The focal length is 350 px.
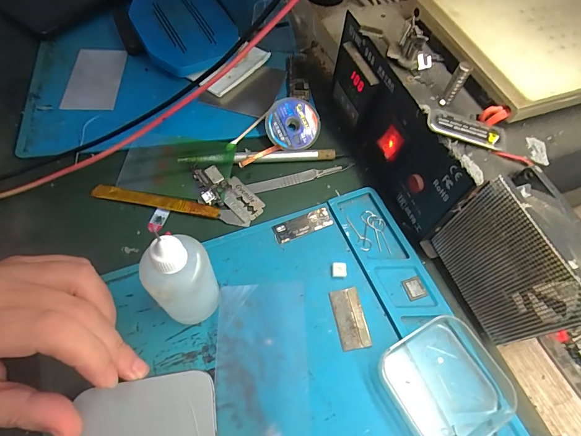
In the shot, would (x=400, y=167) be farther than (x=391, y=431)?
Yes

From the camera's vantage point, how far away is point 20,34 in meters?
0.342

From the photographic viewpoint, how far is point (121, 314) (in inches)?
8.76

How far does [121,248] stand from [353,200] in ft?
0.572

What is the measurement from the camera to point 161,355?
21.2 cm

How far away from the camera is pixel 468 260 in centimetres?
22.7

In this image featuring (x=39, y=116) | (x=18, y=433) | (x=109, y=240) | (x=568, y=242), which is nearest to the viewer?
(x=568, y=242)

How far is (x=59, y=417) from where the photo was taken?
0.173 metres

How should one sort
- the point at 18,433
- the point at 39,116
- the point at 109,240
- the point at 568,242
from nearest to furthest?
the point at 568,242, the point at 18,433, the point at 109,240, the point at 39,116

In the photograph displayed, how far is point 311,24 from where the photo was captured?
366mm

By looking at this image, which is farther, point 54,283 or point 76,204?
point 76,204

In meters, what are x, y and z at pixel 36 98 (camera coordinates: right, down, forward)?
(-0.221, -0.104, 0.304)

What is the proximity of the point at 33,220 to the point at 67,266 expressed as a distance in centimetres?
8.8

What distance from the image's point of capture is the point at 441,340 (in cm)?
22.4

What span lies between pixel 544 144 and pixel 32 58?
0.430 metres

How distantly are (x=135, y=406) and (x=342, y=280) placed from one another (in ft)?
0.472

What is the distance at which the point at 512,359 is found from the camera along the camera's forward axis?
0.229 metres

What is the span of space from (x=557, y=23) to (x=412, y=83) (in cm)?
10.8

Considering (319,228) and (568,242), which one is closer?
(568,242)

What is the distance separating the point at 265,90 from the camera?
0.335 metres

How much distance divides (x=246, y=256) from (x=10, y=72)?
282 millimetres

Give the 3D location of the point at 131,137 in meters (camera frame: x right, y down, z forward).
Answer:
(-0.113, -0.057, 0.248)

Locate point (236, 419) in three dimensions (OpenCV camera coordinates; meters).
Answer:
(-0.030, 0.115, 0.199)
